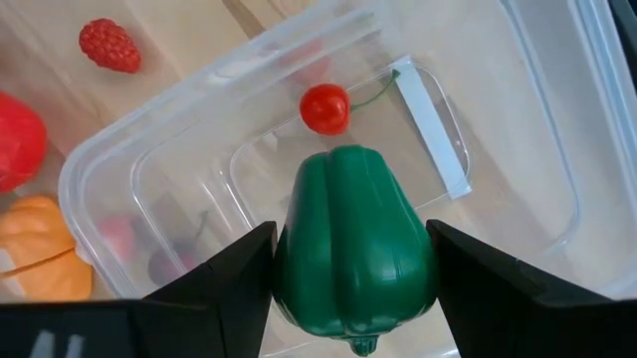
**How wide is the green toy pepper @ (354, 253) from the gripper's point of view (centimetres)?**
4.4 cm

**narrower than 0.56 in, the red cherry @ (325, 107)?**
no

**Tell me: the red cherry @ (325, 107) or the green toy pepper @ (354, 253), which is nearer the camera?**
the green toy pepper

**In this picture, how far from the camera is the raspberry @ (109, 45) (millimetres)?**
162 mm

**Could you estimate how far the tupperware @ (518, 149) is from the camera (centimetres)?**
18.1 cm

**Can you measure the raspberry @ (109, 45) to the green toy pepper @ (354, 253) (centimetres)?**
16.7 cm

